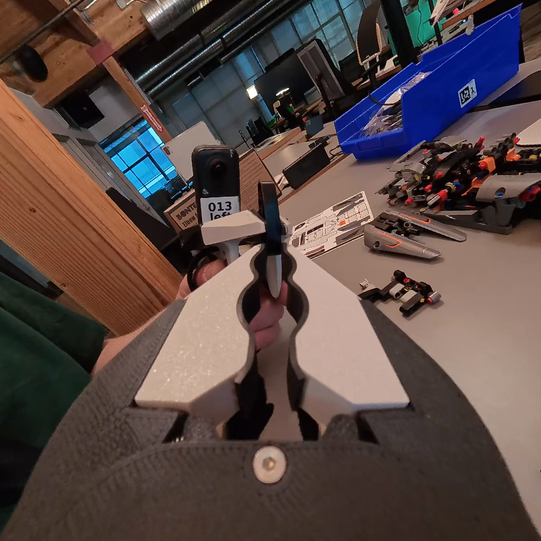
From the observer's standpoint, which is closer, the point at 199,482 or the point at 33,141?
the point at 199,482

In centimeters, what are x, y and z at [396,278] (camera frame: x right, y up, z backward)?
(12.4, -0.8, -27.1)

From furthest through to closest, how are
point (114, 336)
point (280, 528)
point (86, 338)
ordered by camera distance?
point (114, 336) → point (86, 338) → point (280, 528)

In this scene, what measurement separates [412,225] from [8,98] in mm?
804

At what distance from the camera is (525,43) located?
2842 millimetres

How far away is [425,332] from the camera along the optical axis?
0.724ft

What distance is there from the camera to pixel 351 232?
0.409 meters

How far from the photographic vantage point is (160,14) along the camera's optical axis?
3691 mm

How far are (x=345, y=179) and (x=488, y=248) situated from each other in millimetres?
405

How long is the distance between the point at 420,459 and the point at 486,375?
0.541 ft

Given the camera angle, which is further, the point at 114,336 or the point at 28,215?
the point at 114,336

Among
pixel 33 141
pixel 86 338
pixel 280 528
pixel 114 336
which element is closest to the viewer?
pixel 280 528

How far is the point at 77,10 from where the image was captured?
3582 mm

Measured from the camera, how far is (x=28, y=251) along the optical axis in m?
0.588

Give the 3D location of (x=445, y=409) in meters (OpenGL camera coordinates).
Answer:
(0.039, -0.031, -0.062)

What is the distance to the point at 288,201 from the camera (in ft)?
2.392

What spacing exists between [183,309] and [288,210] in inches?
23.78

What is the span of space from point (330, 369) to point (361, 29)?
3586mm

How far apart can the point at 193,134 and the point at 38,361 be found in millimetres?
4744

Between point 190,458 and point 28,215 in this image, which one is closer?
point 190,458

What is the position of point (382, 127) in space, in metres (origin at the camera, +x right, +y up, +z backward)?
(0.233, 0.297, -0.576)

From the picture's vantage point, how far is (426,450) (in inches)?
2.15

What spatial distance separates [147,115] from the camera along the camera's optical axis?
4494mm
